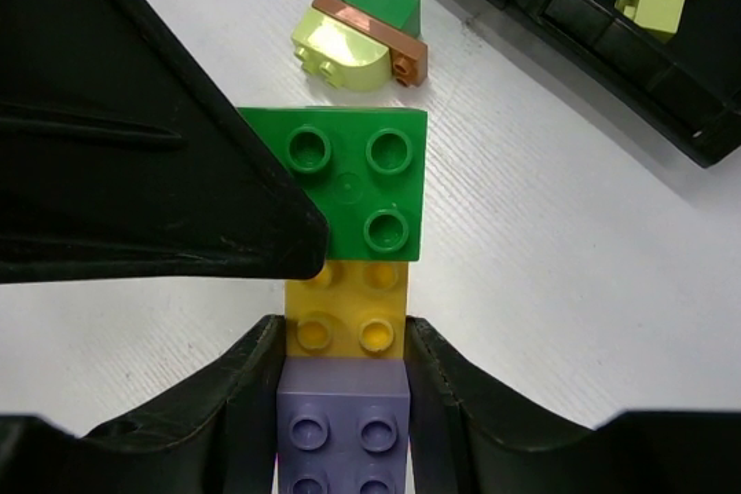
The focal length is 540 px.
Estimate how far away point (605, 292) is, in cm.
26.4
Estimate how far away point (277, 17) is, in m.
0.308
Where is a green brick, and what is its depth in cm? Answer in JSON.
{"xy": [362, 179], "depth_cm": 11.4}
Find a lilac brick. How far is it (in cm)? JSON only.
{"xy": [341, 436], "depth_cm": 12.6}
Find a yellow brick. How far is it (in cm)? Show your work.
Position in the image: (345, 314)
Edge pixels: (284, 307), (404, 309)
Apparent size = sqrt((404 - 284)**2 + (309 - 307)**2) = 120 px
Actual size ~ 3.0 cm
Distance = focal length * actual size / apparent size = 540 * 3.0 / 120 = 13.5 cm
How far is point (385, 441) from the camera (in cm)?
12.4
